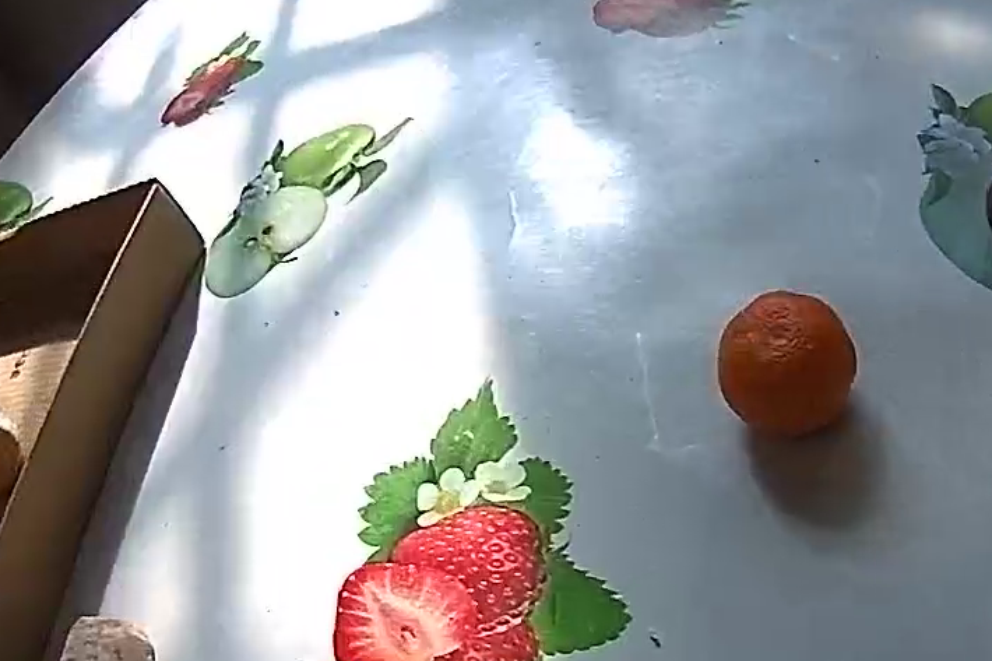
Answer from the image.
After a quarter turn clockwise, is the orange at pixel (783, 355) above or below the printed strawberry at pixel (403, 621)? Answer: Below.
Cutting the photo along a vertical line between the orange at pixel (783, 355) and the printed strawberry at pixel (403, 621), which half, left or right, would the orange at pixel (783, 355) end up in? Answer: Right.
